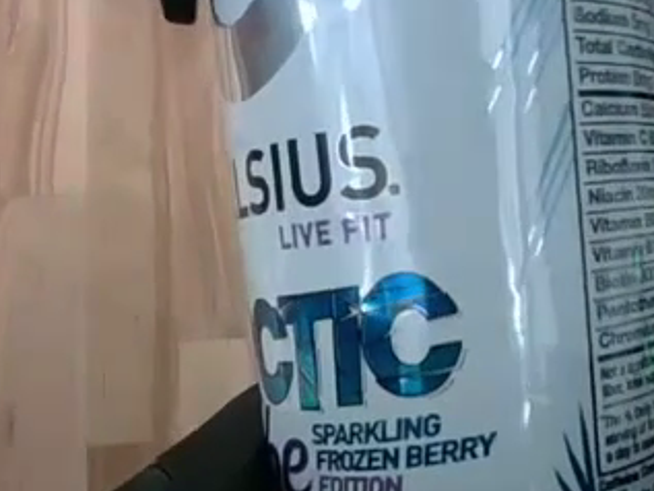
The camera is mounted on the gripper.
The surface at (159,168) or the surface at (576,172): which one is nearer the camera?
The surface at (576,172).
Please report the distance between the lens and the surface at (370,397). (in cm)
Around 6.8 cm.
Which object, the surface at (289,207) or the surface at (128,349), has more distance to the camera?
The surface at (128,349).
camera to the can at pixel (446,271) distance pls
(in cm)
Around 6.5 cm.
